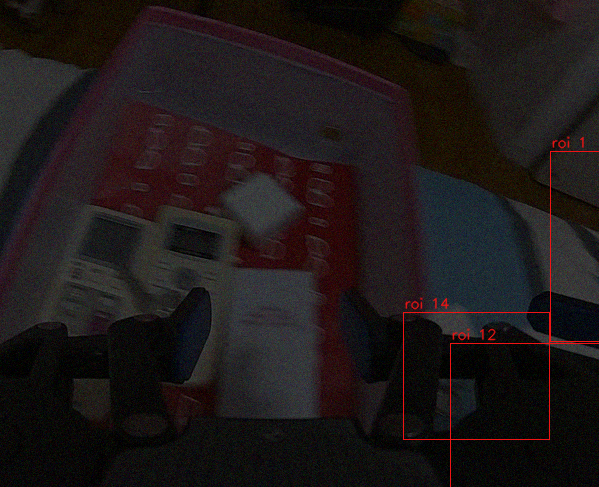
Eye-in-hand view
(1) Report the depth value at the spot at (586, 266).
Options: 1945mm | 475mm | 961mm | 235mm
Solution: 475mm
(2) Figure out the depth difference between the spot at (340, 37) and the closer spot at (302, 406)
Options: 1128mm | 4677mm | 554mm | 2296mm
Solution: 1128mm
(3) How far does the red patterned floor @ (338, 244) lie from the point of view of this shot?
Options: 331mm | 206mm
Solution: 331mm
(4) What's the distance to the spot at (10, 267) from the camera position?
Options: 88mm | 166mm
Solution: 166mm
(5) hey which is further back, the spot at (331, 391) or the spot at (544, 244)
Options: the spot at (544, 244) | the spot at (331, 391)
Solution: the spot at (544, 244)
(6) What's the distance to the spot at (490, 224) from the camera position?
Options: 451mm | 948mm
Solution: 451mm
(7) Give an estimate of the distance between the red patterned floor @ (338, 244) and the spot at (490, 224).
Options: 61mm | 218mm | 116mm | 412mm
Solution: 218mm
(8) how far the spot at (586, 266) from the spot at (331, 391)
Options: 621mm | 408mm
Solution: 408mm
